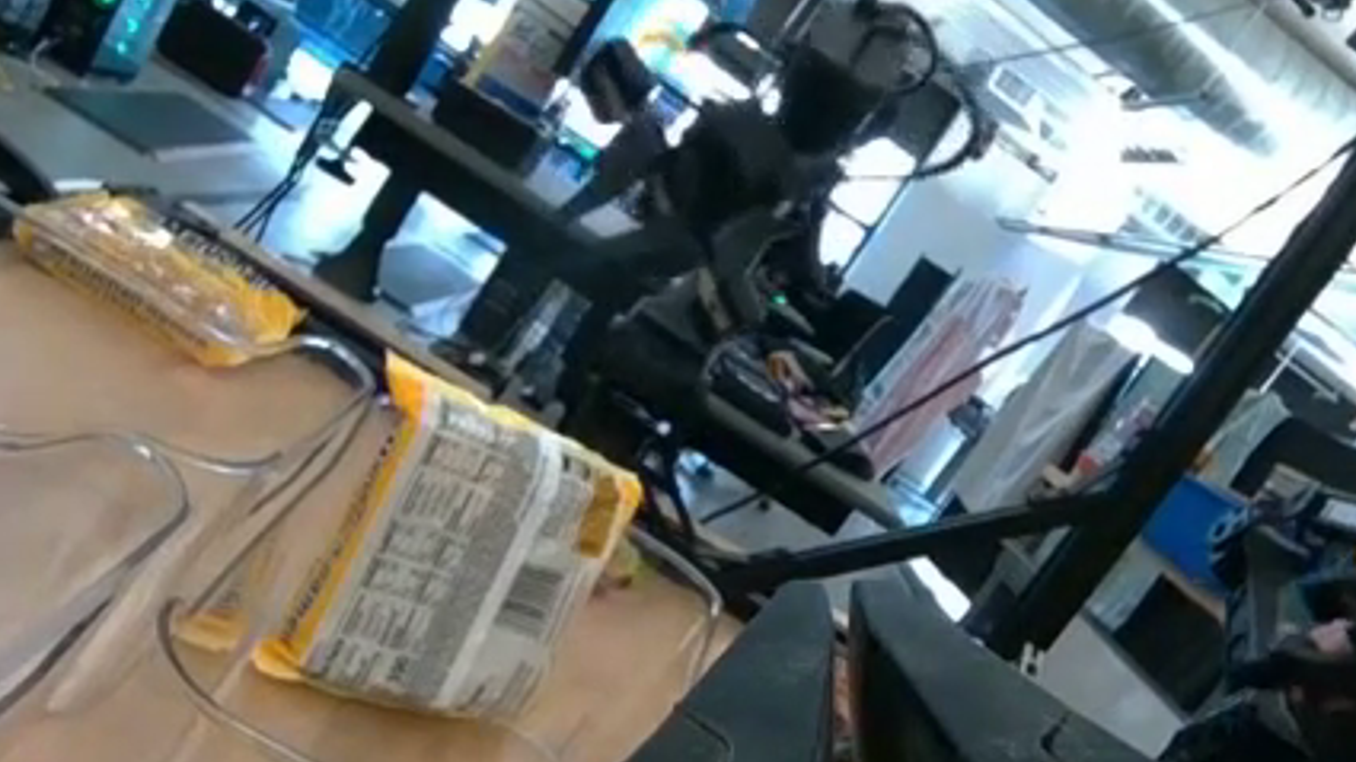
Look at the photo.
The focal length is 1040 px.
[request] Report the depth value at the yellow Maruchan packet seen at column 454, row 575. (Unit: cm)
[reply] 37.0
[request] Give your best guess for how wide the yellow Maruchan packet seen at column 454, row 575 is. (Unit: cm)
[reply] 9.3
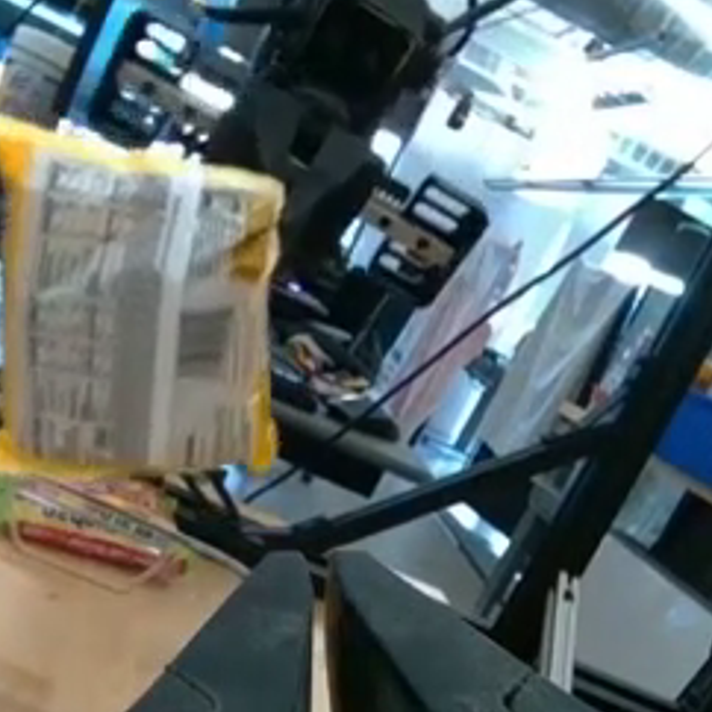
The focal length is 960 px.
[request] Report the depth value at the yellow Maruchan packet seen at column 142, row 251. (Unit: cm)
[reply] 33.7
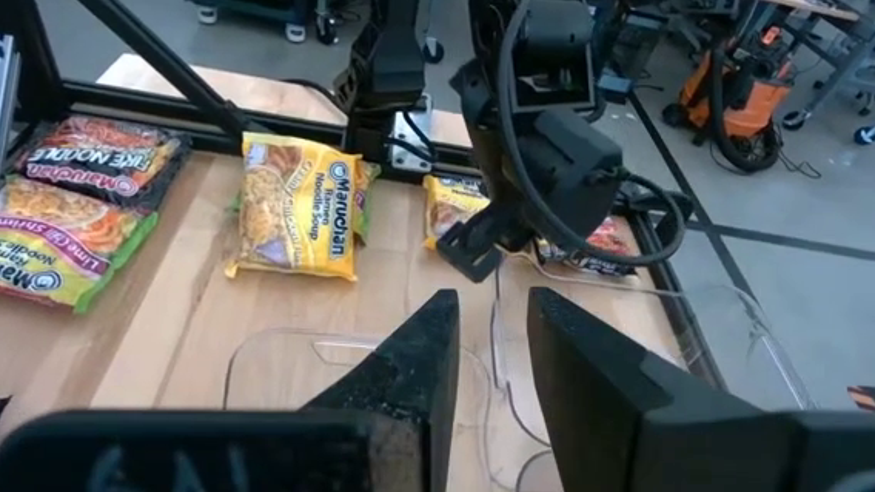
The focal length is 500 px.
[request] Report the depth value at the yellow packet seen at column 298, row 181. (Unit: cm)
[reply] 49.1
